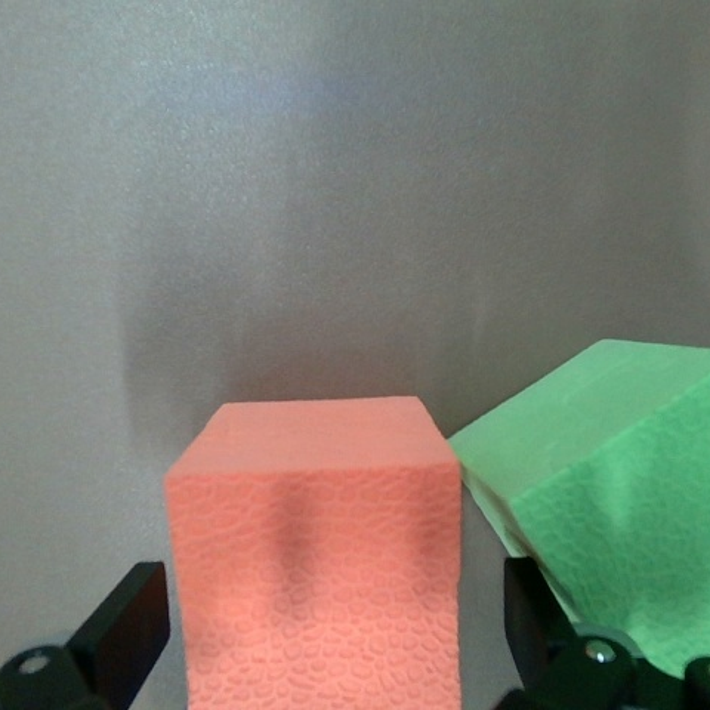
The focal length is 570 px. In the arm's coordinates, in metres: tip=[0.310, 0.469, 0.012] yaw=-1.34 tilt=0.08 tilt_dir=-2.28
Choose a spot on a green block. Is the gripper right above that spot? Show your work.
Green block: pixel (645, 503)
Where the gripper would land: (336, 565)
Offset right in the image ≈ 0.066 m
Offset up in the image ≈ 0.036 m
Image right, in the arm's axes = (cos(yaw), sin(yaw)) = (cos(-1.34), sin(-1.34)) = (0.229, -0.973)
Image up, in the arm's axes = (-sin(yaw), cos(yaw)) = (0.973, 0.229)
Move = offset right · image right + offset up · image up = 0.066 · (0.229, -0.973) + 0.036 · (0.973, 0.229) = (0.050, -0.056) m
New position = tip + move = (0.310, 0.469) + (0.050, -0.056) = (0.360, 0.413) m
Distance to move = √(0.050² + (-0.056)²) = 0.075 m
Lined up (within 0.02 m)? 0.075 ≥ 0.02, so no
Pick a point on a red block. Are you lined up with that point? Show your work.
Red block: pixel (315, 548)
Where the gripper would land: (336, 565)
Offset right in the image ≈ -0.003 m
Offset up in the image ≈ 0.031 m
Image right, in the arm's axes = (cos(yaw), sin(yaw)) = (cos(-1.34), sin(-1.34)) = (0.229, -0.973)
Image up, in the arm's axes = (-sin(yaw), cos(yaw)) = (0.973, 0.229)
Move = offset right · image right + offset up · image up = -0.003 · (0.229, -0.973) + 0.031 · (0.973, 0.229) = (0.029, 0.010) m
New position = tip + move = (0.310, 0.469) + (0.029, 0.010) = (0.339, 0.479) m
Distance to move = √(0.029² + 0.010²) = 0.031 m
Lined up (within 0.02 m)? 0.031 ≥ 0.02, so no
